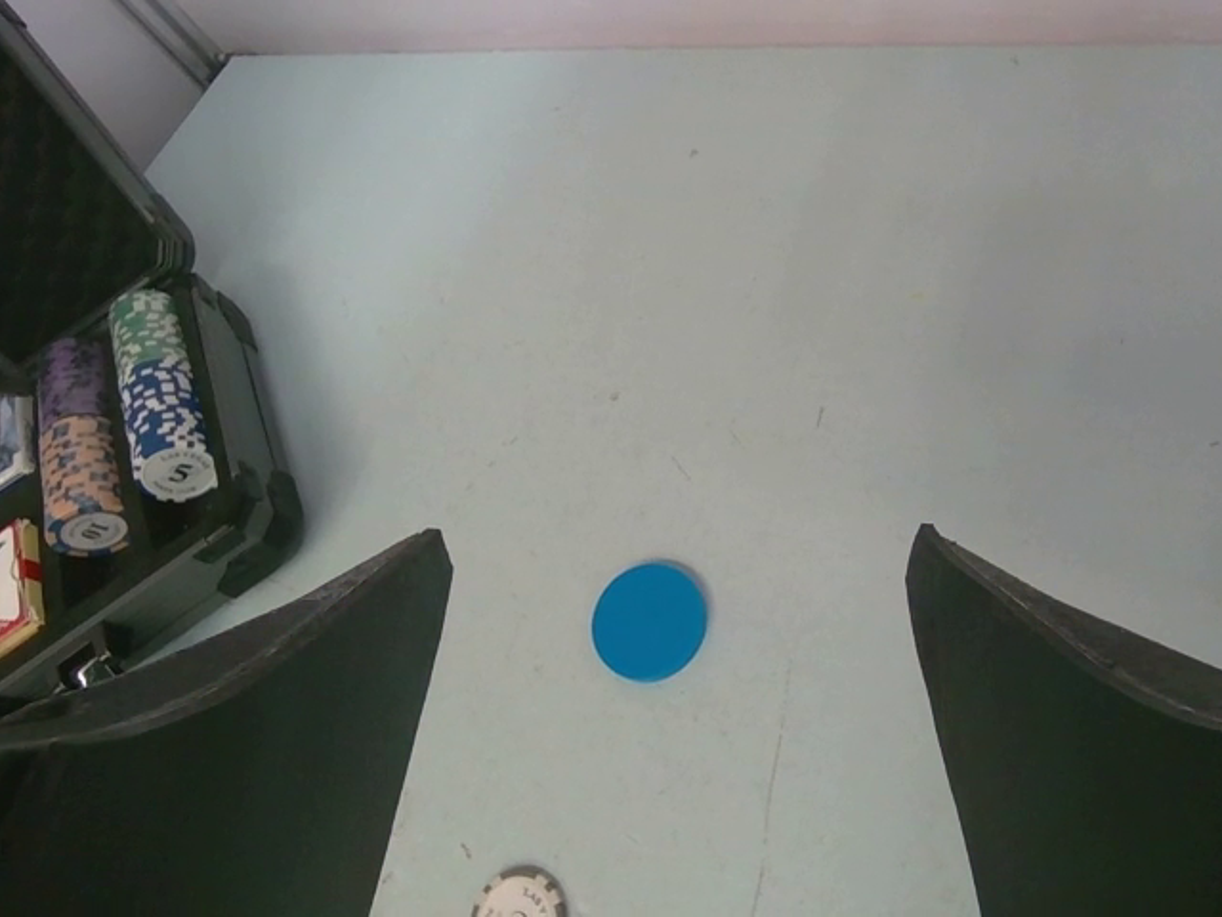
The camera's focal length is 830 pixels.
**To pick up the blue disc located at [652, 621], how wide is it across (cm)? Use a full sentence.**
The real width of the blue disc located at [652, 621] is roughly 5 centimeters.

